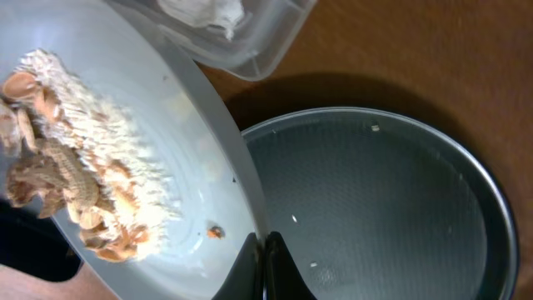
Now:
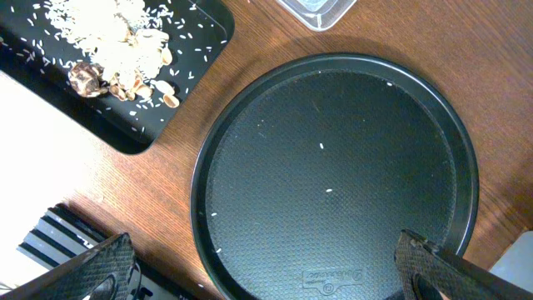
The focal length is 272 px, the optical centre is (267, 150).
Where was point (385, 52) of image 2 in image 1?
[360, 83]
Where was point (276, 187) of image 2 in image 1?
hidden
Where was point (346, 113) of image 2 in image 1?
[318, 174]
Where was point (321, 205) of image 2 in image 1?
[306, 279]
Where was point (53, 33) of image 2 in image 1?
out of view
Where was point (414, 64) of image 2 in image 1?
[406, 90]
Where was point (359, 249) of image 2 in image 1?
out of view
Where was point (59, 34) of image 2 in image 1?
out of view
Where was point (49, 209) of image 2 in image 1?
out of view
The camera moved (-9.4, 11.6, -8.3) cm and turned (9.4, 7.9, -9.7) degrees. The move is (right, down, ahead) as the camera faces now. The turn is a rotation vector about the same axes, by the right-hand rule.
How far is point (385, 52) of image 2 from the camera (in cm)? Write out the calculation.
Same point in image 1: (360, 83)
Lens distortion: small
Without the rotation = (360, 83) rotated by (-9.4, -7.9, 9.7) degrees = (324, 143)
Shift in y = 143 - 52 = 91 px
Pixels from centre = 143 - 150 = -7 px
Depth = (focal length * move down - pixels from centre * move ahead) / shift = (272 * 11.6 - (-7) * (-8.3)) / 91 = (3155.2 - 58.1) / 91 = 3097.1 / 91 = 34.0 cm
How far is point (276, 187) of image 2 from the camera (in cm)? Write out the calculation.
Same point in image 1: hidden, so can't triangulate
Estimated depth: about 34.1 cm
